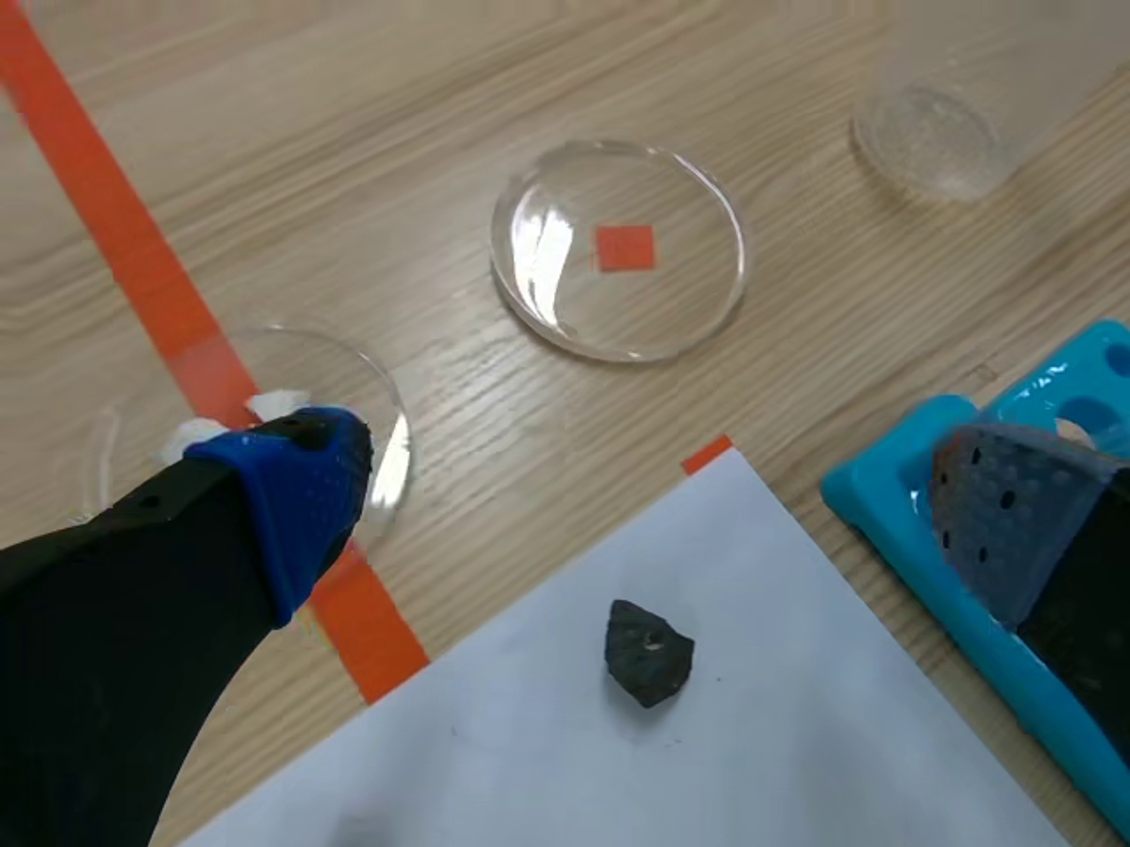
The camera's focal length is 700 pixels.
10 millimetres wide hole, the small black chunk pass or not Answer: Nope
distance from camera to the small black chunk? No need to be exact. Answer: Close to 183 millimetres.
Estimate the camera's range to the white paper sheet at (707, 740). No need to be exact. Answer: Estimated at 192 millimetres.
